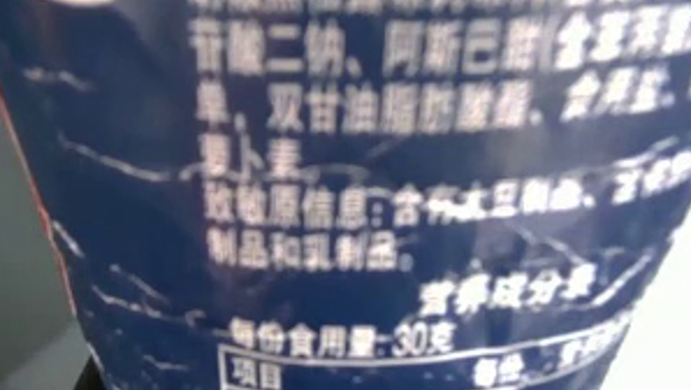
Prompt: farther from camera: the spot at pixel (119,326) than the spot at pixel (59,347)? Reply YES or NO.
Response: NO

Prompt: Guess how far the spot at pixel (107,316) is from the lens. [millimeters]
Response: around 54 millimetres

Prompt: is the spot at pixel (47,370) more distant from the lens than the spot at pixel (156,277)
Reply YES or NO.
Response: YES

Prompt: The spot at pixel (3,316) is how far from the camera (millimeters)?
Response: around 315 millimetres

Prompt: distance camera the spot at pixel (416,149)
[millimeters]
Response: around 43 millimetres

